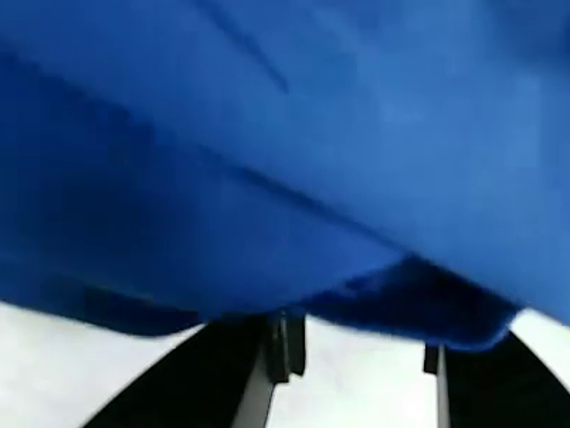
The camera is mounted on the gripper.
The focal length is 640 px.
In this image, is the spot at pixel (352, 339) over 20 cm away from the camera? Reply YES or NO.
NO
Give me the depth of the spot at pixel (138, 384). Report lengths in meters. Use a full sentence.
The z-distance from the camera to the spot at pixel (138, 384) is 0.102 m.
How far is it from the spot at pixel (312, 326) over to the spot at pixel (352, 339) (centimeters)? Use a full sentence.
The estimated distance from the spot at pixel (352, 339) to the spot at pixel (312, 326) is 1.1 cm.
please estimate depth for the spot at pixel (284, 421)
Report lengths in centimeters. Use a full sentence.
Relative to the camera, the spot at pixel (284, 421) sits at a depth of 17.1 cm.
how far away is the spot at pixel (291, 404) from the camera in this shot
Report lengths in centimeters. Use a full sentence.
The range from the camera to the spot at pixel (291, 404) is 16.7 cm.
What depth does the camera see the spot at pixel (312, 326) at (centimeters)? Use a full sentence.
In this image, the depth of the spot at pixel (312, 326) is roughly 14.8 cm.
